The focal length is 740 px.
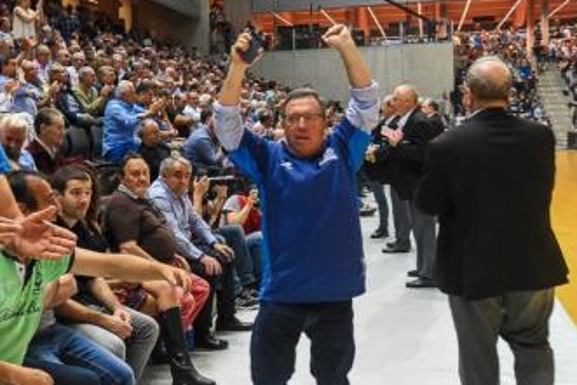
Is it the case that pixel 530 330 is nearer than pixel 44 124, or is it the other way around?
pixel 530 330

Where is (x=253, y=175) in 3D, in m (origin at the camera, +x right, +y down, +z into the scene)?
(-0.15, -0.08, 3.20)

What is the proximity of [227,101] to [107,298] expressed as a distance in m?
1.18

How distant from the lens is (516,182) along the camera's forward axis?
316 cm

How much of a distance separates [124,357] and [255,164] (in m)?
1.19

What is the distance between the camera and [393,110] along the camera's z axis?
636 centimetres

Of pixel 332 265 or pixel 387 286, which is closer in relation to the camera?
pixel 332 265

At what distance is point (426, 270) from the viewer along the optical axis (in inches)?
260

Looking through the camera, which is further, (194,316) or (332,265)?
(194,316)

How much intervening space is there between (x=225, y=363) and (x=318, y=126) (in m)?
2.11

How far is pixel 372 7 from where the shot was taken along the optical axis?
33.1m

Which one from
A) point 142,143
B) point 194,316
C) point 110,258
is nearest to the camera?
point 110,258

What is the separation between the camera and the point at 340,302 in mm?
3126

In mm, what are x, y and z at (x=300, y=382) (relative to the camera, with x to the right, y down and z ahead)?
(62, 1075, 4288)

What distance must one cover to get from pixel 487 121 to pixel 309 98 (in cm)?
77

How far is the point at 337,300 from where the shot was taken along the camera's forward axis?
3095 millimetres

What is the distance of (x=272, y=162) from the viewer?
3.17 m

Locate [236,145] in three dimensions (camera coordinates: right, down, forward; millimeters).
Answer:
(-220, -197, 3078)

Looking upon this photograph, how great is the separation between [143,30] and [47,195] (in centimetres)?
2252

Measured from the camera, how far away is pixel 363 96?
306cm

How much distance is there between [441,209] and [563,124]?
79.4 ft

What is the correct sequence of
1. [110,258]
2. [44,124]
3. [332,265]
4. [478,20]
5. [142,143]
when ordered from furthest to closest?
[478,20] → [142,143] → [44,124] → [332,265] → [110,258]

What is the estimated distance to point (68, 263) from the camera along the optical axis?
257 centimetres
